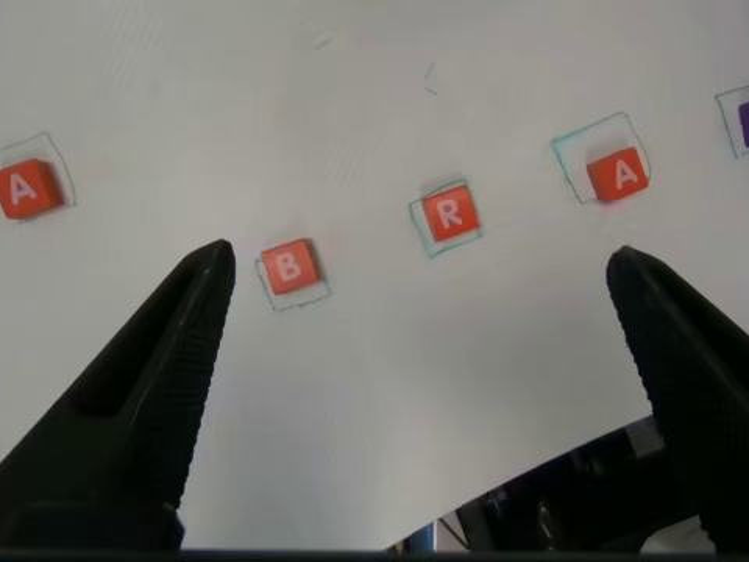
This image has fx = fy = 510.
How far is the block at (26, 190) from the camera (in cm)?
30.8
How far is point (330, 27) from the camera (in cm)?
32.8
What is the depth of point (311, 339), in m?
0.339
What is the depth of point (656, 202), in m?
0.349
